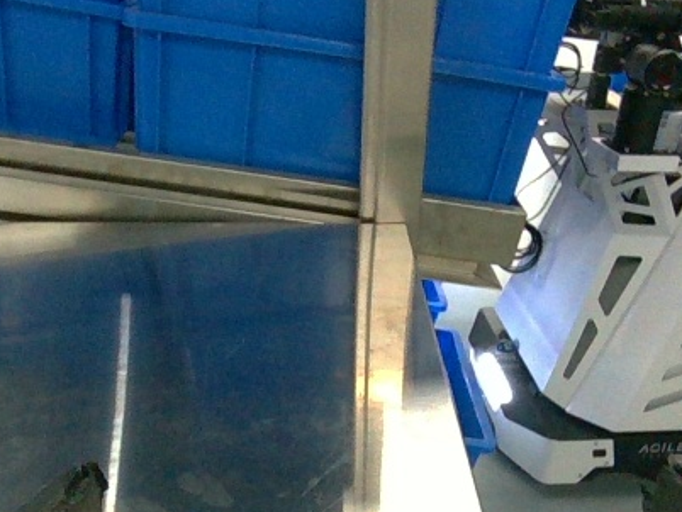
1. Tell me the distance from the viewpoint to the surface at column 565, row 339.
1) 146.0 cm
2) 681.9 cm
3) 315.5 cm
1
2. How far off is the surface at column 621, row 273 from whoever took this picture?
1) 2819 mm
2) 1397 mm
2
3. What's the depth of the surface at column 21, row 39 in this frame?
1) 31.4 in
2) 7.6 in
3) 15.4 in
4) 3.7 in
1
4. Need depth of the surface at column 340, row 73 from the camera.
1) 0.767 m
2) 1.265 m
1
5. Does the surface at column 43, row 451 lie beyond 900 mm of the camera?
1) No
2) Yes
1
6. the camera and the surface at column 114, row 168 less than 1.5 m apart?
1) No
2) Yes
2
